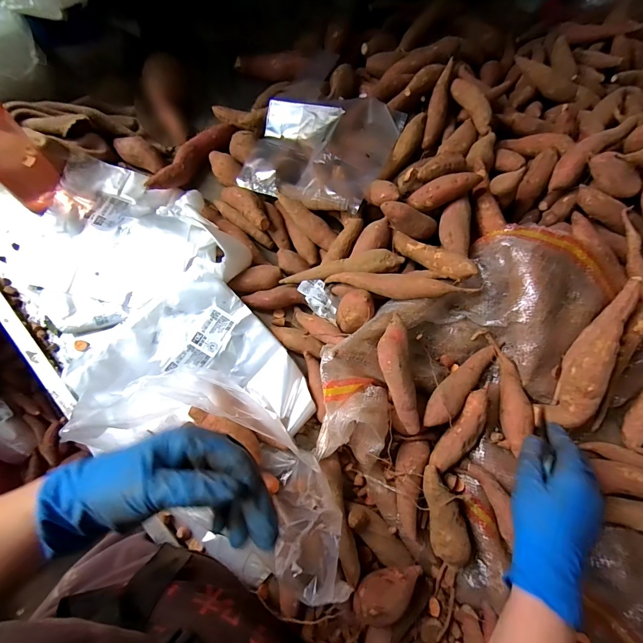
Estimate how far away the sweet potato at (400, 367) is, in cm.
40.0
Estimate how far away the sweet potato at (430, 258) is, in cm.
45.2
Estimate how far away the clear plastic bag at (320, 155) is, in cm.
55.3
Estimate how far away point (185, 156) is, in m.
0.556
